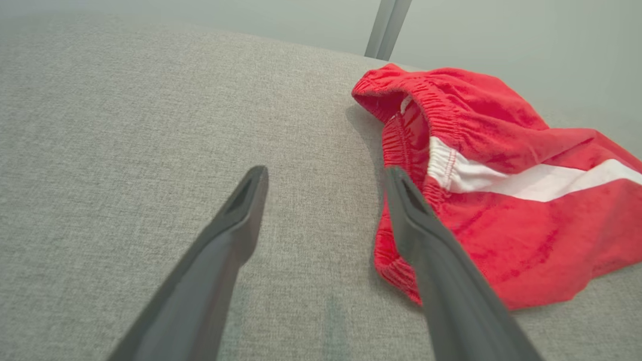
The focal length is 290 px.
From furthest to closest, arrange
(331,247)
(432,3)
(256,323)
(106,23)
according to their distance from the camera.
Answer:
(432,3) > (106,23) > (331,247) > (256,323)

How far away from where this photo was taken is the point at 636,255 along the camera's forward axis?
0.193m

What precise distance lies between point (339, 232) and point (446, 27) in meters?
0.695

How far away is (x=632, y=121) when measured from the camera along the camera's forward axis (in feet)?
1.531

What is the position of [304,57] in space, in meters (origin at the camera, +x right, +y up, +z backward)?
(-0.019, 0.152, -0.345)

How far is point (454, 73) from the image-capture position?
0.215 metres

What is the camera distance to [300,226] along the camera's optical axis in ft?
0.577

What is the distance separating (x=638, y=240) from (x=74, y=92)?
0.426m

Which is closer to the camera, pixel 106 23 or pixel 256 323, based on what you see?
pixel 256 323

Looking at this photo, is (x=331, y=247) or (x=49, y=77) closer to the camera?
(x=331, y=247)

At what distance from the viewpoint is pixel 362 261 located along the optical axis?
0.170 meters

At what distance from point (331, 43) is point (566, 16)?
1.860 feet

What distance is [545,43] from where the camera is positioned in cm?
69.2

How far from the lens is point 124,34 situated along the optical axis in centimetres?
30.2

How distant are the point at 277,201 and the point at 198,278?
0.118 meters

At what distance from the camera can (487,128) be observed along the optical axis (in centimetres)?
16.2

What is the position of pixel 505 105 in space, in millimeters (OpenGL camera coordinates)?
(136, 55, -209)

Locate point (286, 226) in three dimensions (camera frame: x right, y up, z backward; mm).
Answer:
(-20, -27, -174)

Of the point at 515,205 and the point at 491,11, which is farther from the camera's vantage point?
the point at 491,11

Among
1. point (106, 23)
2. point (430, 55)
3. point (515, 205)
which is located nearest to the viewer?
point (515, 205)

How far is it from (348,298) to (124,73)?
0.259m

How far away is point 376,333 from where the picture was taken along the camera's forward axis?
150mm

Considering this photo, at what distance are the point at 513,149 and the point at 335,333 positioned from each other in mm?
138
